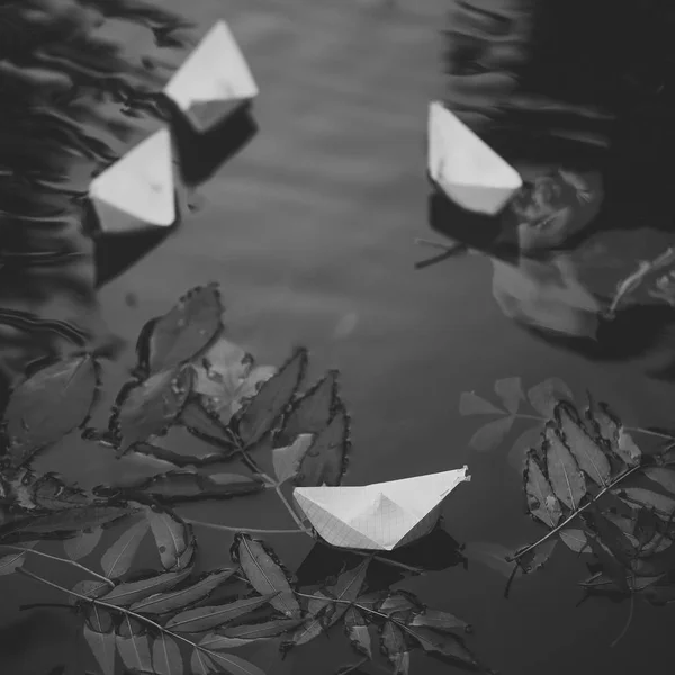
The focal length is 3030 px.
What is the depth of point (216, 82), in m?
2.15
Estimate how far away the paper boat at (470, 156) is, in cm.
206.5
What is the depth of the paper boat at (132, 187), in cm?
204.1
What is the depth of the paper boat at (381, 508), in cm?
185.0
